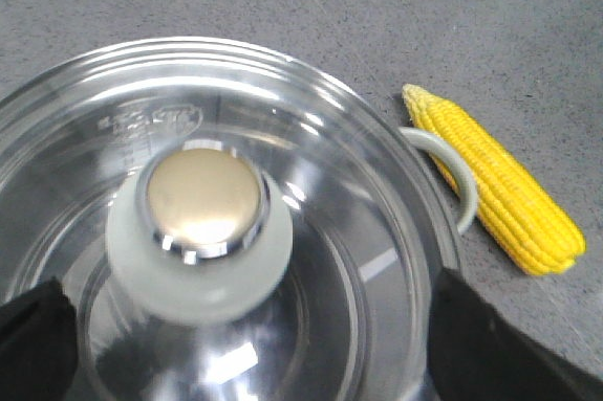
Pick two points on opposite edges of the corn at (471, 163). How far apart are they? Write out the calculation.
Actual size ≈ 18.3 cm
Opposite edges: (402, 89), (567, 267)
Size in the image = √((567 - 402)² + (267 - 89)²) = 243 px
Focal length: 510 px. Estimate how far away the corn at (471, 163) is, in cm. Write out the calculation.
Distance = focal length · actual size / size in the image = 510 · 18.3 / 243 = 38.4 cm
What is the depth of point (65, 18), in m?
0.447
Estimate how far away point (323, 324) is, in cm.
29.1
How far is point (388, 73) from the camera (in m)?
0.465
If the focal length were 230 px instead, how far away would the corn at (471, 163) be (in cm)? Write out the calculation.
Distance = focal length · actual size / size in the image = 230 · 18.3 / 243 = 17.3 cm
